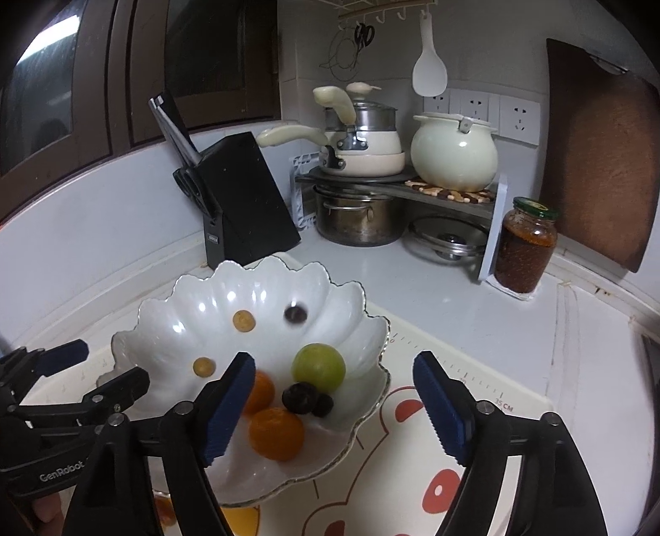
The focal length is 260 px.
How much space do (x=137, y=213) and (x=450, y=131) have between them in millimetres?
532

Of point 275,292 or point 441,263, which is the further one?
point 441,263

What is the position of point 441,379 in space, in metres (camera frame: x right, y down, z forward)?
(0.042, 0.041, 0.084)

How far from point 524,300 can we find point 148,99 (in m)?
0.763

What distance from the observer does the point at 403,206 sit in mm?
488

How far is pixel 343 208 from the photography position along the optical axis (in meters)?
0.461

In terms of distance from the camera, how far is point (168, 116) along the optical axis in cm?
24.7

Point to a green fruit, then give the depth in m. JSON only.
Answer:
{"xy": [318, 367], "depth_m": 0.204}

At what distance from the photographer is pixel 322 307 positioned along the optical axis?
291mm

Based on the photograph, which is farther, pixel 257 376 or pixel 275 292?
pixel 275 292

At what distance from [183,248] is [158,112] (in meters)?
0.266

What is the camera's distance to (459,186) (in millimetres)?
371

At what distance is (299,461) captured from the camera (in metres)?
0.149

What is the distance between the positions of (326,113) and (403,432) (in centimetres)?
52.6

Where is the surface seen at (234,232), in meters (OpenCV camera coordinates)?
(-0.151, -0.057, 0.391)

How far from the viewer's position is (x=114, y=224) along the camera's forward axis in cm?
32.4

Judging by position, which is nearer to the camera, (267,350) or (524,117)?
(267,350)

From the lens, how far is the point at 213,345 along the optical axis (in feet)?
0.924
